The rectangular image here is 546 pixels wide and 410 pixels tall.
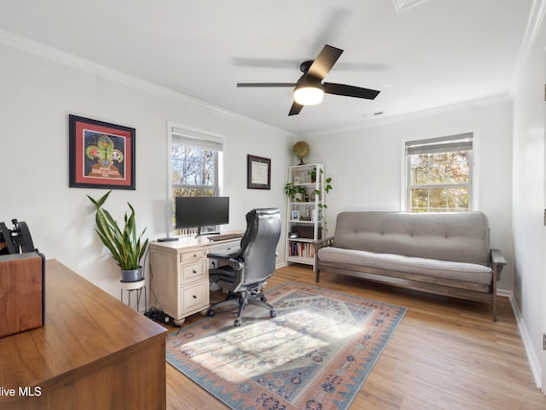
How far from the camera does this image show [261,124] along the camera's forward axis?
4.07 meters

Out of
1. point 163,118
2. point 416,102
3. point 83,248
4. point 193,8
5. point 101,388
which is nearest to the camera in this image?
point 101,388

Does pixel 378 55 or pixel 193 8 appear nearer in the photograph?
pixel 193 8

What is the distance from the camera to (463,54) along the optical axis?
2.24 metres

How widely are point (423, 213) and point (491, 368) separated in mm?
2054

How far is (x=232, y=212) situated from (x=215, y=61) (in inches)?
77.3

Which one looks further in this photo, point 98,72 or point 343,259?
point 343,259

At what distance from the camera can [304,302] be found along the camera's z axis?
2921mm

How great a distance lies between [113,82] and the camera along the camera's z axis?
2361 mm

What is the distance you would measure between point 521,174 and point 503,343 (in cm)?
148

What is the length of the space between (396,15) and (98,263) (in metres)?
3.07

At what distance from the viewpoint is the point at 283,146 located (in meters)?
4.61

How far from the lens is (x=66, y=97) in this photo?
6.79 feet

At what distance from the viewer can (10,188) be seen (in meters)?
1.80

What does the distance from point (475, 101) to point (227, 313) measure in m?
3.90

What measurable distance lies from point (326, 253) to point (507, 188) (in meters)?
2.27

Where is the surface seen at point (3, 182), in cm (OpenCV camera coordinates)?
(-196, -16, 177)

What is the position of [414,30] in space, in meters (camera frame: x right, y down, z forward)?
(1.02, -1.26, 1.90)

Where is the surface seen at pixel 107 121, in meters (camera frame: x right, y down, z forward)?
(-1.55, -0.78, 2.32)

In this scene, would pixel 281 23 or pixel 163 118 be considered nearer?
pixel 281 23

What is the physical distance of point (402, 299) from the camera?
3120mm

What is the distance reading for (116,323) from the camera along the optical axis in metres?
0.84

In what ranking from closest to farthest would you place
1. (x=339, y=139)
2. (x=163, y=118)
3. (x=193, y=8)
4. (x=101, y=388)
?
(x=101, y=388) < (x=193, y=8) < (x=163, y=118) < (x=339, y=139)
